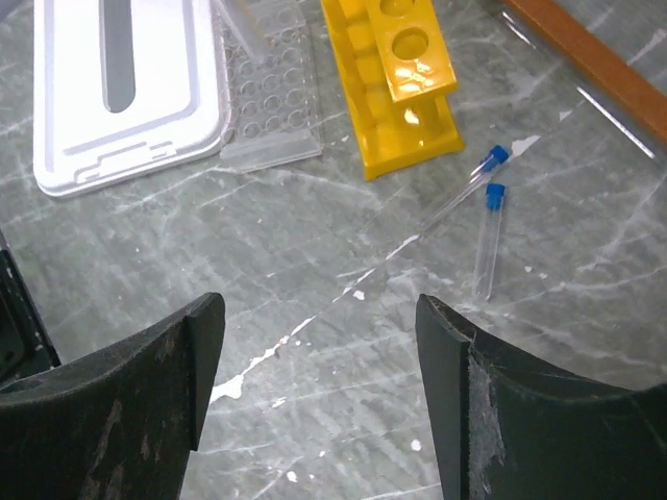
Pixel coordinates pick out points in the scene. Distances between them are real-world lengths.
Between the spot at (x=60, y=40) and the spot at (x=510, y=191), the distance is 467 mm.
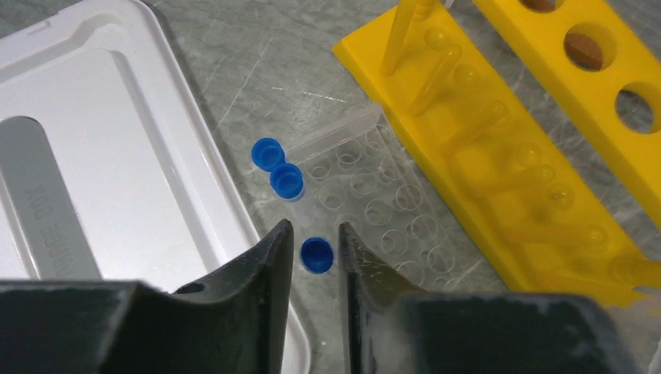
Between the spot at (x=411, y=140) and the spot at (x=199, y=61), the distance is 155 mm.
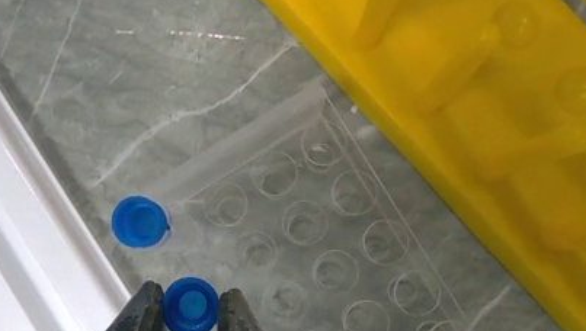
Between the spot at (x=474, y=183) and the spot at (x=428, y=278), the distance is 38 mm.
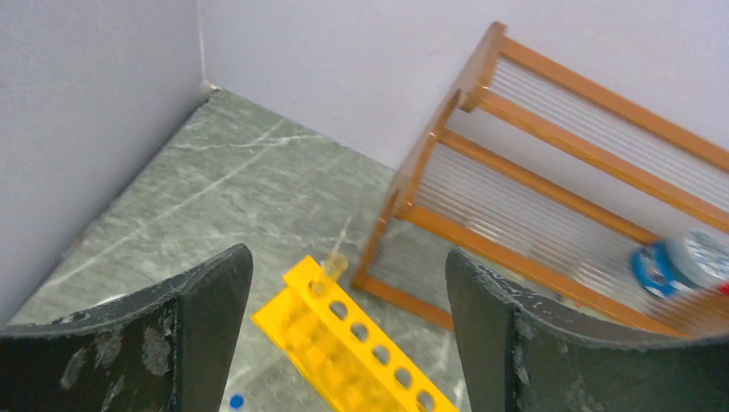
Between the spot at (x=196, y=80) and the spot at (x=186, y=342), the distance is 597 mm.
